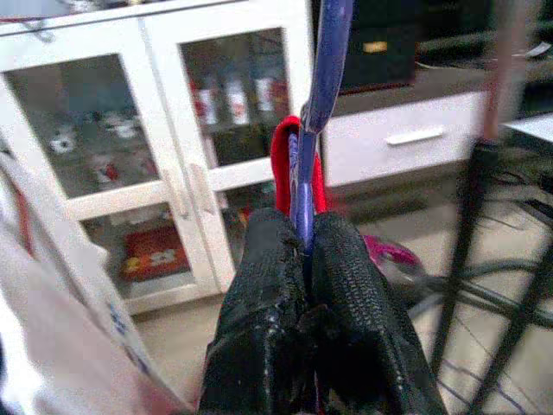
Of the spot at <155, 38> and the spot at <360, 115>, the camera is farther from the spot at <360, 115>.
The distance between the lens and the spot at <358, 301> is 6cm.
Straight-line distance, the spot at <360, 115> to the spot at <149, 294>: 79cm.
The depth offset of the spot at <149, 294> relative to the spot at <194, 146> is 18cm.
The depth of the spot at <479, 401> is 61cm.
